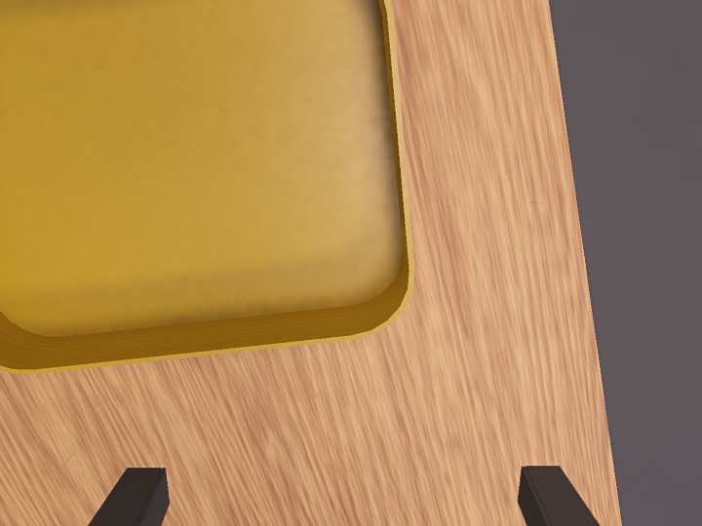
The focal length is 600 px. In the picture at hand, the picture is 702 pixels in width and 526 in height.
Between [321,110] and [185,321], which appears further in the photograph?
[185,321]

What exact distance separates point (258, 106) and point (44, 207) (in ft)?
0.333

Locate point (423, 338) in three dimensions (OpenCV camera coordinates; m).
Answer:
(0.034, 0.035, 0.283)

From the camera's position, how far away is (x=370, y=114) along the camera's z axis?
9.53 inches

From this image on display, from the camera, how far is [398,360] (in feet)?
0.942

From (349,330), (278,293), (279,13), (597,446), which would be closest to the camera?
(279,13)

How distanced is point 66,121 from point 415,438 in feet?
0.707

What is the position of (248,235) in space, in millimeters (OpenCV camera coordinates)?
(-44, -12, 260)

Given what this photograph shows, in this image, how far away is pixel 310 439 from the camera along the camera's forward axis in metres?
0.303

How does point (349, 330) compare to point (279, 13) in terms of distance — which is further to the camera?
point (349, 330)

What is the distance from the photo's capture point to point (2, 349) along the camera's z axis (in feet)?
0.846

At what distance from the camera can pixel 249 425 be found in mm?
299

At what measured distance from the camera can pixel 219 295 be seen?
270mm

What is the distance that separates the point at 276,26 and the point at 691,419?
0.270m

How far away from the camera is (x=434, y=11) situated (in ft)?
0.759

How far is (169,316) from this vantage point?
27.4cm
